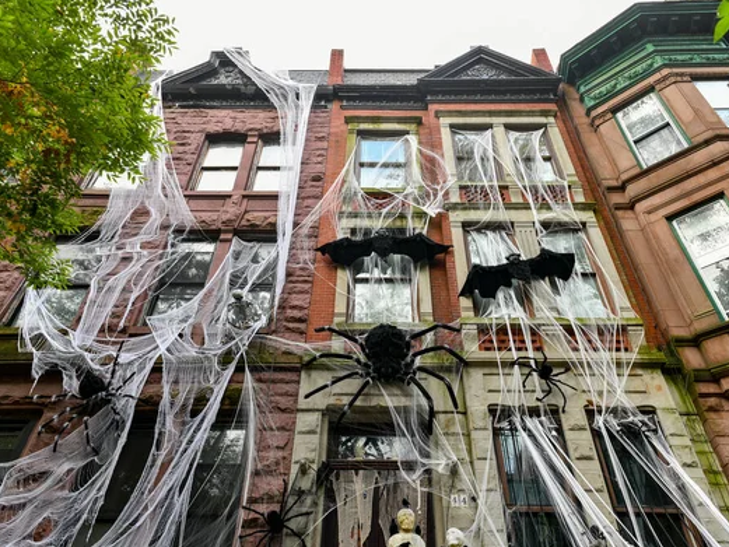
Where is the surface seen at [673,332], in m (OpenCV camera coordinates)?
(5.54, 1.05, 7.96)

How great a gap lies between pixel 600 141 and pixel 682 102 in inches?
69.9

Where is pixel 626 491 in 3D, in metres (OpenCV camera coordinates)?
(3.86, 3.22, 6.57)

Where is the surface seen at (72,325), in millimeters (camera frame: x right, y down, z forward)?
(-5534, 978, 8607)

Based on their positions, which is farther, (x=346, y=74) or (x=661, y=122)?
(x=346, y=74)

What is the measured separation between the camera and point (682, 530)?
640cm

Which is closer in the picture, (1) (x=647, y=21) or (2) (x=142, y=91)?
(2) (x=142, y=91)

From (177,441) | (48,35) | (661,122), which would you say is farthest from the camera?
(661,122)

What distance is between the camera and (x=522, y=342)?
808cm

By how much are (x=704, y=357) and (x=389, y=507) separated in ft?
19.4

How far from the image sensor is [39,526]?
6.40 m

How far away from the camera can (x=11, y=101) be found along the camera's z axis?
579cm

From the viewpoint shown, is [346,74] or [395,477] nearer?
[395,477]

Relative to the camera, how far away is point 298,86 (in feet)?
39.4

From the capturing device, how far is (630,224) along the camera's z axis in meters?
9.51

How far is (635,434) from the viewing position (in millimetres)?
7137

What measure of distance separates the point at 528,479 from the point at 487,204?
5771mm

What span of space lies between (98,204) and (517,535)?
36.1ft

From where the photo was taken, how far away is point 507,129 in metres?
12.2

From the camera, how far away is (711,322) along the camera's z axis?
771 centimetres

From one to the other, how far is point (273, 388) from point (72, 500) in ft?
10.2

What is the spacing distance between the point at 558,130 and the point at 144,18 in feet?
32.3

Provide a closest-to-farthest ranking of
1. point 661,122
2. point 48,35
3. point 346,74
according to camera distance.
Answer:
point 48,35, point 661,122, point 346,74
